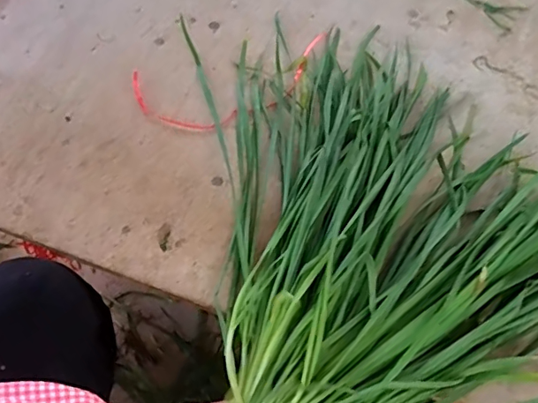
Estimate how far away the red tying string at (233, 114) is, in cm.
53.2
